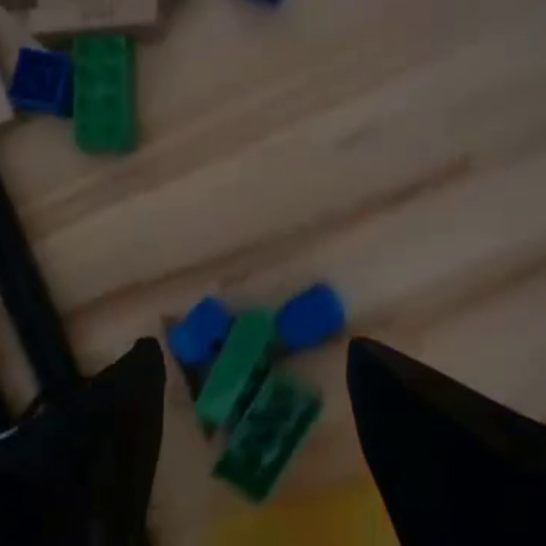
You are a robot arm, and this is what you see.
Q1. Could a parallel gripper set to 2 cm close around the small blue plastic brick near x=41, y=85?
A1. nope

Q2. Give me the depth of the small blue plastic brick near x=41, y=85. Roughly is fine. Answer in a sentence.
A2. The distance between the lens and the small blue plastic brick near x=41, y=85 is 28 cm.

